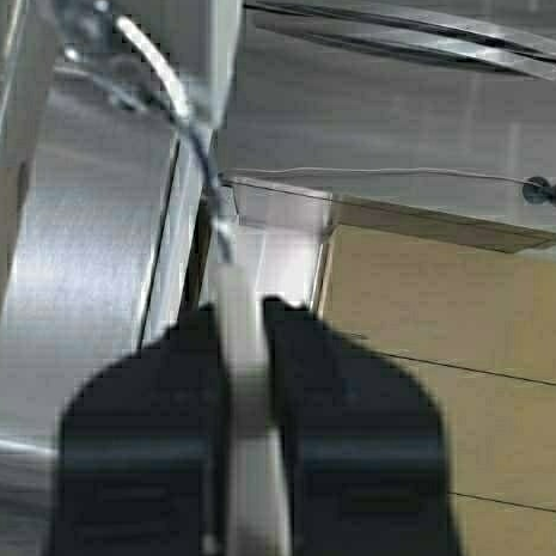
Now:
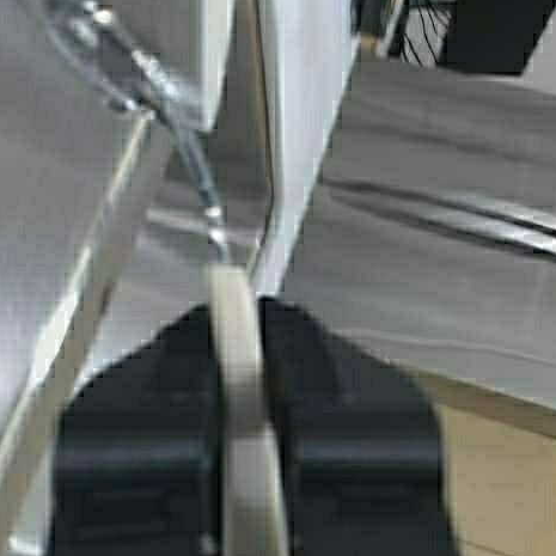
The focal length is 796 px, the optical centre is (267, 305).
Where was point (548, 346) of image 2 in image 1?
[484, 159]
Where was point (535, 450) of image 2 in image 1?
[477, 263]
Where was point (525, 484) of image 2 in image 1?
[469, 297]
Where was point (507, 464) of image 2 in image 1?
[451, 280]
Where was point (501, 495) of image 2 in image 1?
[447, 310]
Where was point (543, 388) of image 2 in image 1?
[482, 202]
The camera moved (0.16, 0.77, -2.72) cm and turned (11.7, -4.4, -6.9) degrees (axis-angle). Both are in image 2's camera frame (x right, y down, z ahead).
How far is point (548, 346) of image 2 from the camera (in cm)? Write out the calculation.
Same point in image 1: (484, 159)
Lens distortion: small
With the camera's turn undone = (484, 159) rotated by (-11.7, 4.4, 6.9) degrees = (554, 352)
Disparity in x = 554 - 548 = 6 px, too small to triangulate
Depth by eye ≈ 132.2 cm
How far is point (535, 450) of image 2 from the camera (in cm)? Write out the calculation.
Same point in image 1: (477, 263)
Lens distortion: small
With the camera's turn undone = (477, 263) rotated by (-11.7, 4.4, 6.9) degrees = (541, 458)
Disparity in y = 458 - 450 = 8 px, too small to triangulate
Depth by eye ≈ 157.1 cm
